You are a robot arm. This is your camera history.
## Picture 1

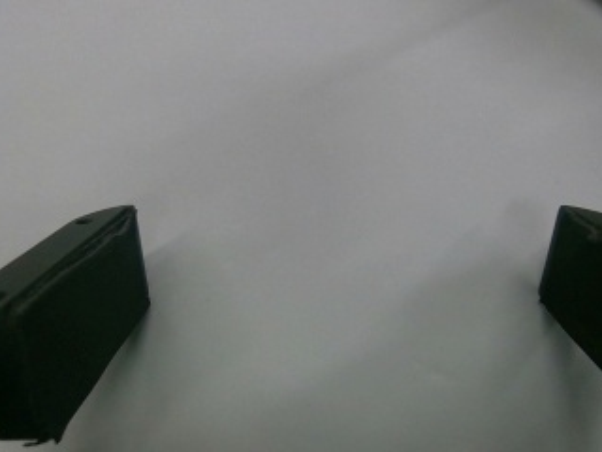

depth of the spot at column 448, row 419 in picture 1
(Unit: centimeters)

8.6 cm

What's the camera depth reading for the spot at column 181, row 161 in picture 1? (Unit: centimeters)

11.3 cm

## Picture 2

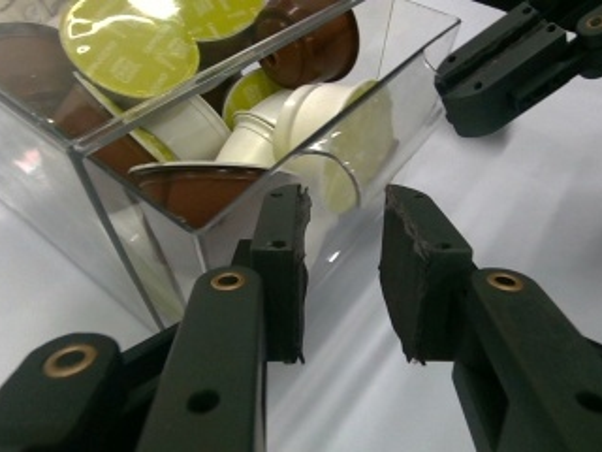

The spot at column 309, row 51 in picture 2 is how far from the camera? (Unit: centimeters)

18.2 cm

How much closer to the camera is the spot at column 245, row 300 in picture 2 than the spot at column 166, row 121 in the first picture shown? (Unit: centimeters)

5.0 cm

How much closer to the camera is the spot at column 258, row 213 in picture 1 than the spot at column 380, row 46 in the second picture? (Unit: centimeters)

11.0 cm

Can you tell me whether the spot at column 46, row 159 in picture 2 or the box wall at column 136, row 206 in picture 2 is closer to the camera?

the box wall at column 136, row 206 in picture 2

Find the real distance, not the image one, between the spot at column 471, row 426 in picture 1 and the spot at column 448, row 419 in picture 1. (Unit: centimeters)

0.5 cm

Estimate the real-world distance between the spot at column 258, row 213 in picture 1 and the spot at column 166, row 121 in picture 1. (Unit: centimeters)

4.0 cm

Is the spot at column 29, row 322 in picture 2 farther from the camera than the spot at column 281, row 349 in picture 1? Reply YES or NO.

YES

